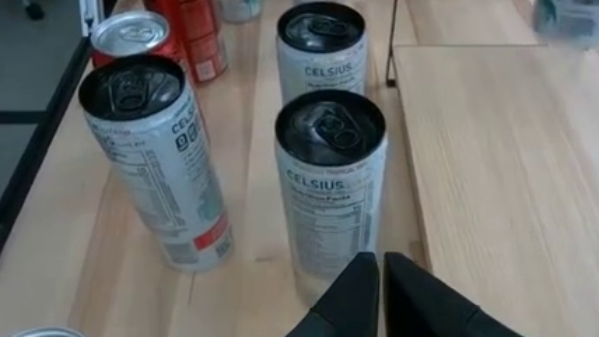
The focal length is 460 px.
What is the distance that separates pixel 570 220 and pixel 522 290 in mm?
74

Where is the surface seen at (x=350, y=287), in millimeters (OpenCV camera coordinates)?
(9, 22, 82)

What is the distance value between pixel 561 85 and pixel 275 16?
34.4 cm

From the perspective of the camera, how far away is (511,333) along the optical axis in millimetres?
62

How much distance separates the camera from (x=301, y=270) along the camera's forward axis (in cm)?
29.1

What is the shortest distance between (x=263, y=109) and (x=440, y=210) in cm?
21.9

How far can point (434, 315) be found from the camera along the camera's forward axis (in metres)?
0.069

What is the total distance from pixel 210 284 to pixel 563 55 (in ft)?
1.293

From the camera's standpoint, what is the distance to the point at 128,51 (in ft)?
1.084

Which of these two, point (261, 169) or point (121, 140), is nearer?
point (121, 140)

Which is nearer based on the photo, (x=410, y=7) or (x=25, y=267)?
(x=25, y=267)

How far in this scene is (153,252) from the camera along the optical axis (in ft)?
1.190

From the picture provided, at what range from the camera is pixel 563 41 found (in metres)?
0.290

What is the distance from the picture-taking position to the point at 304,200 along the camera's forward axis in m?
0.227

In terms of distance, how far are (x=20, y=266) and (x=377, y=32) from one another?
1.419 feet

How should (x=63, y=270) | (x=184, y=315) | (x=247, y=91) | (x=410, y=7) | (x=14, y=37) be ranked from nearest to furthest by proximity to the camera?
(x=184, y=315) < (x=63, y=270) < (x=247, y=91) < (x=410, y=7) < (x=14, y=37)

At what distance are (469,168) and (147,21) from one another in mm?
266

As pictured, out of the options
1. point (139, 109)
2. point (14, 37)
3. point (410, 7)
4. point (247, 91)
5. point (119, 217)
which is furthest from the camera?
point (14, 37)

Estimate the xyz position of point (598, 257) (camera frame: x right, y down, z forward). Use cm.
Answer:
(20.2, 6.0, 28.5)

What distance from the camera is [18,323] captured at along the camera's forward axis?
33.0 centimetres

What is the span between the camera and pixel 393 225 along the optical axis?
364 millimetres

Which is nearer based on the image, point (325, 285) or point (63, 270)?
point (325, 285)

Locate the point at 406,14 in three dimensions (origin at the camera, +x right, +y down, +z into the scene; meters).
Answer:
(0.136, -0.194, 0.575)
